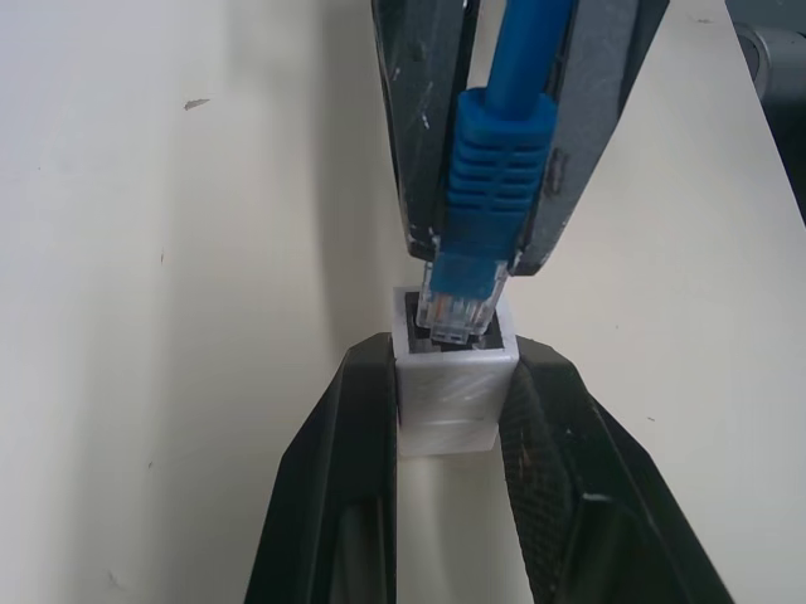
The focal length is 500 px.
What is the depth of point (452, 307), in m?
0.077
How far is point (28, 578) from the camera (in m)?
0.100
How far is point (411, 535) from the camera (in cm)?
10.1
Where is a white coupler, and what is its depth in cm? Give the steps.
Position in the image: (454, 383)
Edges: (395, 372), (517, 366)
Size in the image = √((517 - 395)² + (372 - 366)²) = 122 px
Real size ≈ 2.0 cm
Distance from the camera = focal length × real size / size in the image = 500 × 2.0 / 122 = 8.2 cm
